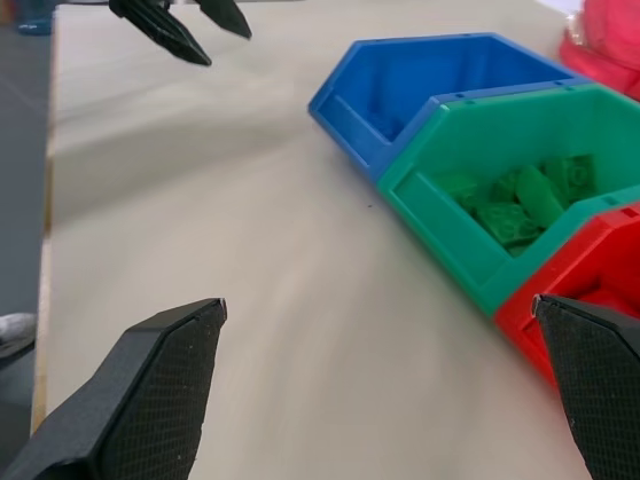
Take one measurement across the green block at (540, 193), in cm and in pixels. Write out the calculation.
Physical size ≈ 2.3 cm
Edge pixels: (523, 207), (553, 184)
Apparent size = sqrt((553 - 523)^2 + (207 - 184)^2) = 38 px
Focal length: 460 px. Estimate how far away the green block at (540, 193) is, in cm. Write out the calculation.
Distance = focal length * physical size / apparent size = 460 * 2.3 / 38 = 27.8 cm
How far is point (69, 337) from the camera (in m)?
0.222
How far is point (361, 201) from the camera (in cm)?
32.1
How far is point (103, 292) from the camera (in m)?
0.244
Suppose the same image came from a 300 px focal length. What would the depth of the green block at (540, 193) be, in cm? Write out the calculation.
Distance = focal length * physical size / apparent size = 300 * 2.3 / 38 = 18.2 cm
